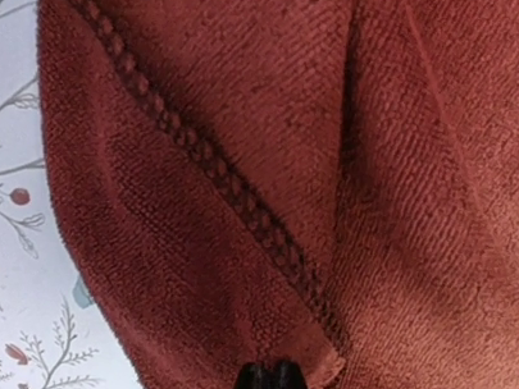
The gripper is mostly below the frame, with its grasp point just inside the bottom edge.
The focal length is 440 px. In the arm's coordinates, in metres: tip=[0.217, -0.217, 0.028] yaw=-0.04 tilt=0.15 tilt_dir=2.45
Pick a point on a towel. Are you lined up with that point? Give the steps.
Towel: pixel (363, 101)
Going straight down, the gripper lands at: (280, 315)
Offset right in the image ≈ 0.017 m
Offset up in the image ≈ 0.063 m
Image right, in the arm's axes = (cos(yaw), sin(yaw)) = (cos(-0.04), sin(-0.04)) = (0.999, -0.040)
Image up, in the arm's axes = (-sin(yaw), cos(yaw)) = (0.040, 0.999)
Move = offset right · image right + offset up · image up = 0.017 · (0.999, -0.040) + 0.063 · (0.040, 0.999) = (0.020, 0.062) m
New position = tip + move = (0.217, -0.217) + (0.020, 0.062) = (0.237, -0.155) m
Length of the move = √(0.020² + 0.062²) = 0.065 m
Lined up (within 0.02 m)? 0.065 ≥ 0.02, so no
